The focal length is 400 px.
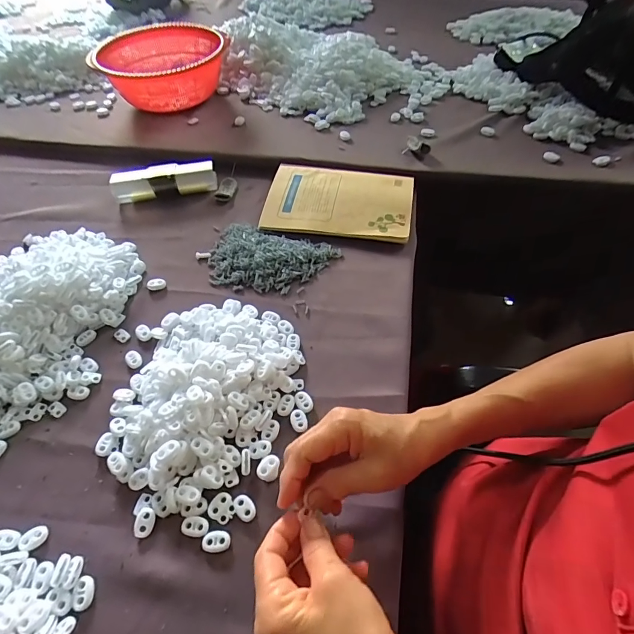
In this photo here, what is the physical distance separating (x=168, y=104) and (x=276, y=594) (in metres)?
0.844

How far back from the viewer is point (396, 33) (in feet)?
3.358

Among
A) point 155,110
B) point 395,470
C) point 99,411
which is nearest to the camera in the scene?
point 395,470

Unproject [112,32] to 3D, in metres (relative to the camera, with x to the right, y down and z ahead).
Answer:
(-0.553, -0.770, 1.084)

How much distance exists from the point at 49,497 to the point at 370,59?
851mm

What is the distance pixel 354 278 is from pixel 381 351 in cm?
11.6

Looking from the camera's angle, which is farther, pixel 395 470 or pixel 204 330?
pixel 204 330

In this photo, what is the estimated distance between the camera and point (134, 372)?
43.4 cm

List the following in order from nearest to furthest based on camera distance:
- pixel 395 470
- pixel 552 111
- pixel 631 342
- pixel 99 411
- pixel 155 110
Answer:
1. pixel 395 470
2. pixel 631 342
3. pixel 99 411
4. pixel 552 111
5. pixel 155 110

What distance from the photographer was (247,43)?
32.79 inches

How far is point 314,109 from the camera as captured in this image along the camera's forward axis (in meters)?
0.736

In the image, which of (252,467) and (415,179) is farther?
(415,179)

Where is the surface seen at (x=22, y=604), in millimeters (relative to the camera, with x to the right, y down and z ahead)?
(-223, 218, 304)

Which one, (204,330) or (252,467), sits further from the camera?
(204,330)

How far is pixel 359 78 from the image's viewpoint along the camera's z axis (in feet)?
2.514

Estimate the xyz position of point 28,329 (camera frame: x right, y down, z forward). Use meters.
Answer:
(-0.315, 0.013, 0.437)

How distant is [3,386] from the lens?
41.3 centimetres

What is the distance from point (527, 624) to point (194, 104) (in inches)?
35.48

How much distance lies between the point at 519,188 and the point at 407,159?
0.569 ft

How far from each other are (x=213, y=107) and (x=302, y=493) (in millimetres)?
762

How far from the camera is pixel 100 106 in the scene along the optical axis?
0.799 meters

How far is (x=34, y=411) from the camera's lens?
16.18 inches

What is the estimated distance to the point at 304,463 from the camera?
283 millimetres
